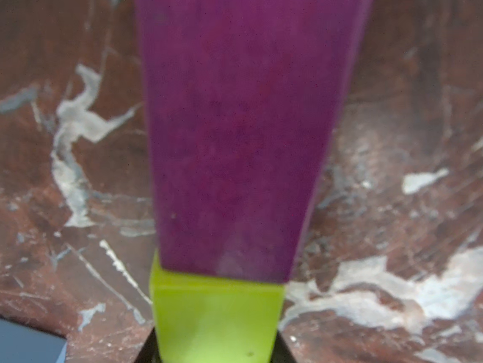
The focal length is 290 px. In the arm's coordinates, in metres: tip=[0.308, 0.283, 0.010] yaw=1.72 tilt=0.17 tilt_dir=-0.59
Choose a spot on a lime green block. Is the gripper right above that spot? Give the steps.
Lime green block: at (211, 337)
Spot straight below the gripper: (215, 335)
Error right in the image ≈ 0.001 m
Error up in the image ≈ 0.024 m
Image right, in the arm's axes = (cos(yaw), sin(yaw)) = (cos(1.72), sin(1.72)) = (-0.149, 0.989)
Image up, in the arm's axes = (-sin(yaw), cos(yaw)) = (-0.989, -0.149)
Move = error right × image right + error up × image up = 0.001 × (-0.149, 0.989) + 0.024 × (-0.989, -0.149) = (-0.024, -0.003) m
Target = tip + move = (0.308, 0.283) + (-0.024, -0.003) = (0.284, 0.280) m
Distance to move = √((-0.024)² + (-0.003)²) = 0.024 m
Lined up (within 0.02 m)? 0.024 ≥ 0.02, so no
